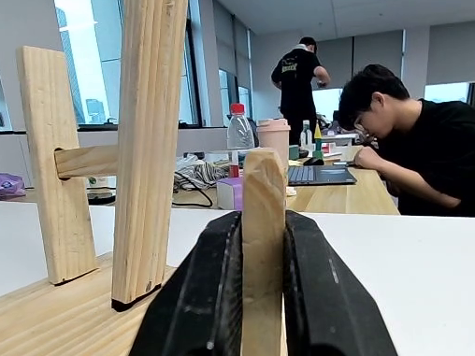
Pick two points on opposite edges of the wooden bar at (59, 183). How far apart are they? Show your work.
Real size: about 19.7 cm
Endpoints: (40, 49), (73, 277)
Apparent size = sqrt((73 - 40)^2 + (277 - 49)^2) = 230 px
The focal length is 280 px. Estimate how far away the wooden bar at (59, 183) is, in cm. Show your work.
Distance = focal length * real size / apparent size = 280 * 19.7 / 230 = 24.0 cm
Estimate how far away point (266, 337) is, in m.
0.090
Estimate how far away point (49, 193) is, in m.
0.242
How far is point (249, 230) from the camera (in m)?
0.083
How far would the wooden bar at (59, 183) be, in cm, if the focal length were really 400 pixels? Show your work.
Distance = focal length * real size / apparent size = 400 * 19.7 / 230 = 34.3 cm
